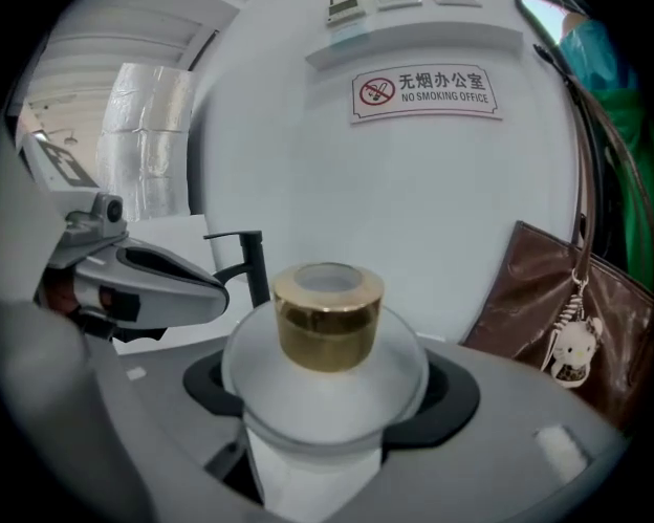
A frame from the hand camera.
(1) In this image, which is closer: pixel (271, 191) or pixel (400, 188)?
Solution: Pixel (400, 188)
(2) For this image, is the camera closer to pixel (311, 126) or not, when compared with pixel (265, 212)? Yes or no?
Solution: Yes
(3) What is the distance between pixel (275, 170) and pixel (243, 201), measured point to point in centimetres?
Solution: Approximately 14.7 centimeters
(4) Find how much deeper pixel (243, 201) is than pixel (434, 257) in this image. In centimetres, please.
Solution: Approximately 18.7 centimeters
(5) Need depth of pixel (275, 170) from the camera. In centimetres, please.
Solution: Approximately 32.4 centimeters
